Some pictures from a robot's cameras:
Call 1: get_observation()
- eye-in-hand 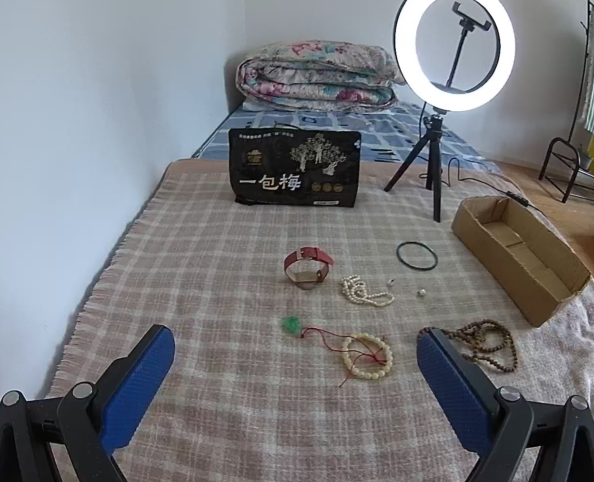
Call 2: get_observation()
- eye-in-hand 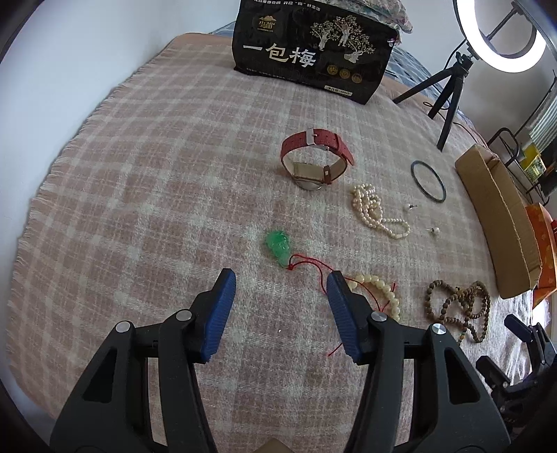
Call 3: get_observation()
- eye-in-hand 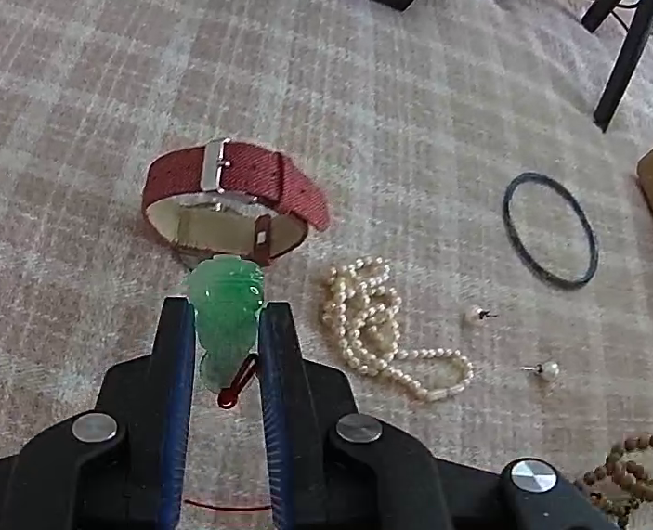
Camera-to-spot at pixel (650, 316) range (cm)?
30.3 centimetres, roughly.

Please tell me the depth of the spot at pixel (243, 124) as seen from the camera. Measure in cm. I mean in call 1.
About 105.6 centimetres from the camera.

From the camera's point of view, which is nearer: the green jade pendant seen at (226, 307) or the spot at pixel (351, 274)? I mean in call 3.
Looks like the green jade pendant seen at (226, 307).

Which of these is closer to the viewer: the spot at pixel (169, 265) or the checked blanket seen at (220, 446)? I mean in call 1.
Closer: the checked blanket seen at (220, 446)

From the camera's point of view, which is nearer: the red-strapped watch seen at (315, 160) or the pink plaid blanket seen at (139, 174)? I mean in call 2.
The pink plaid blanket is nearer the lens.

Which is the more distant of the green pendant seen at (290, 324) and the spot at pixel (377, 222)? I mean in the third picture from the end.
Farther: the spot at pixel (377, 222)

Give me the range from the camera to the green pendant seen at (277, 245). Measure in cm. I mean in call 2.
The depth is 16.7 centimetres.

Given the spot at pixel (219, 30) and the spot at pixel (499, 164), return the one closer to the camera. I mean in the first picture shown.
It's the spot at pixel (219, 30).

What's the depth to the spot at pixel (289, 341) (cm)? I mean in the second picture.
Looks like 13.8 centimetres.

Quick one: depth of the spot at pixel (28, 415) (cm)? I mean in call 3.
It's 16.6 centimetres away.

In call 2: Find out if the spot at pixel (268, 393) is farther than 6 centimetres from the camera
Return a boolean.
True

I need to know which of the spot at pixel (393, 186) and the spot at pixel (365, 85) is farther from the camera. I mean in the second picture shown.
That's the spot at pixel (365, 85).

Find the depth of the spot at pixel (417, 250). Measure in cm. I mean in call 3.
25.9 centimetres from the camera.

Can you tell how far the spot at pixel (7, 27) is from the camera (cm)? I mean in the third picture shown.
I'd estimate 21.9 centimetres.

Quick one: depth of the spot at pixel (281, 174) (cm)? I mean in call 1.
The spot at pixel (281, 174) sits about 52.3 centimetres away.

